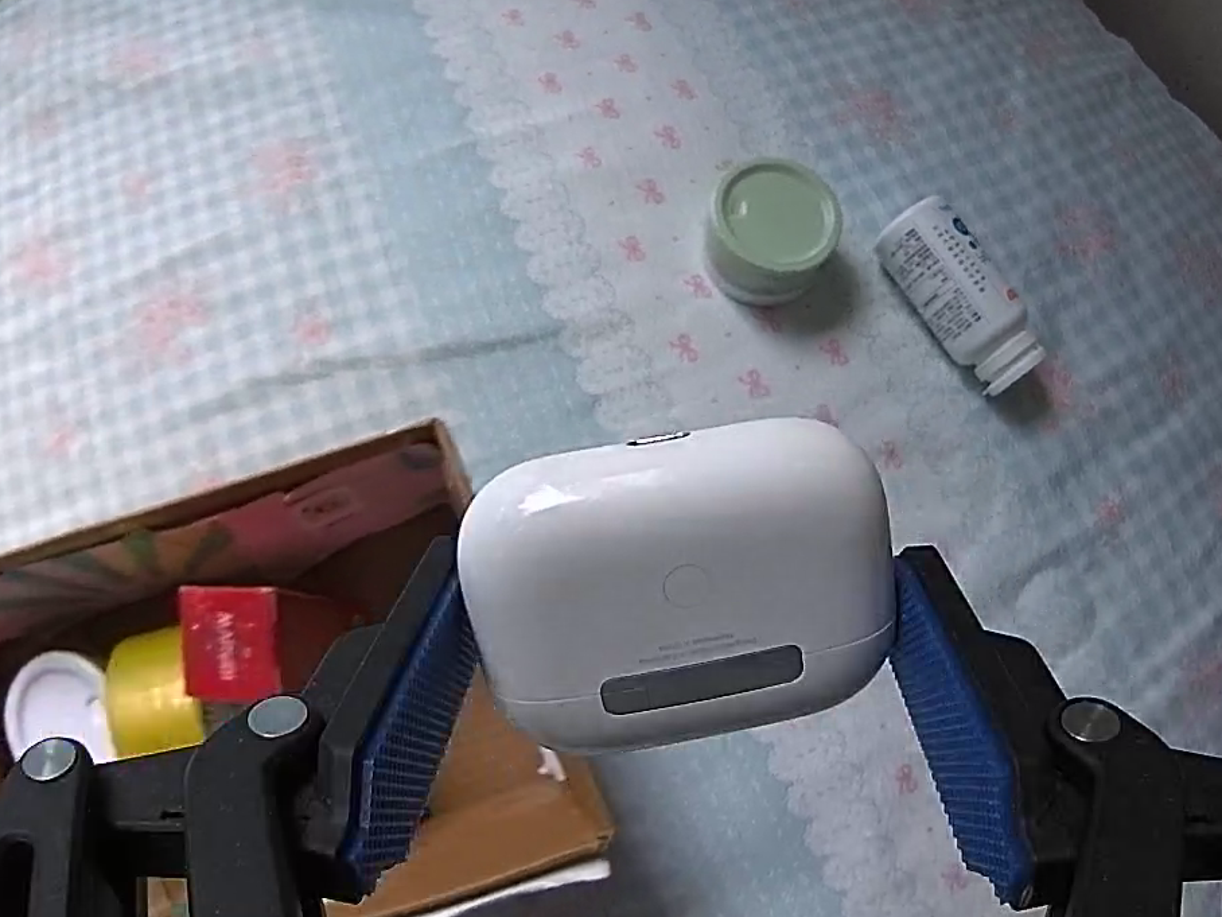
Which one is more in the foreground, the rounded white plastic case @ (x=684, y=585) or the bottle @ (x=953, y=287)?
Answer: The rounded white plastic case is nearer the lens.
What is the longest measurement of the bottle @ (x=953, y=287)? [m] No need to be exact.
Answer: Roughly 0.11 metres at its longest.
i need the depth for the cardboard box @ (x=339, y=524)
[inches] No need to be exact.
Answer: Maybe 13 inches.
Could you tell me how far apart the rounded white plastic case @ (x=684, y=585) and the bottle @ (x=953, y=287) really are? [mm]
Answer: Estimated: 348 millimetres.
